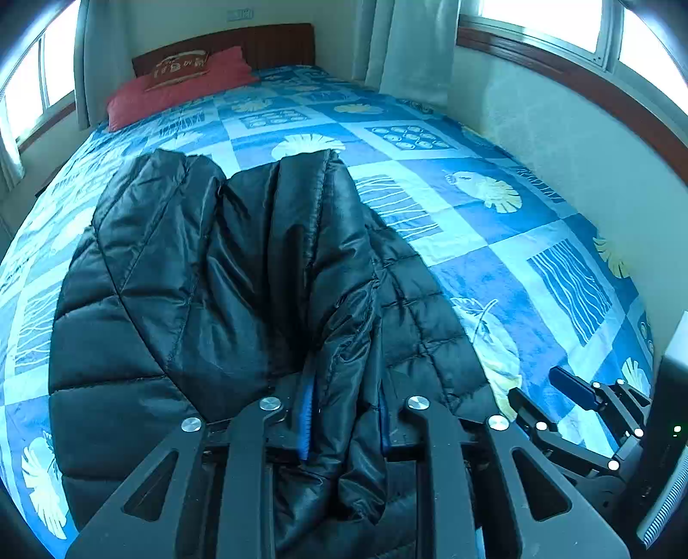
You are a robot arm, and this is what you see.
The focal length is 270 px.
At which pixel can you see a black quilted puffer jacket, and how far away, in cm? Return JSON.
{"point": [224, 276], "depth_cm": 14.6}
Where in the image do you see the blue patterned bed, and how far from the camera (in cm)? Return JSON.
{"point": [495, 240], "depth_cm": 31.9}
how far apart pixel [323, 74] and pixel [387, 218]
I need it in cm. Return JSON.
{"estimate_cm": 137.8}
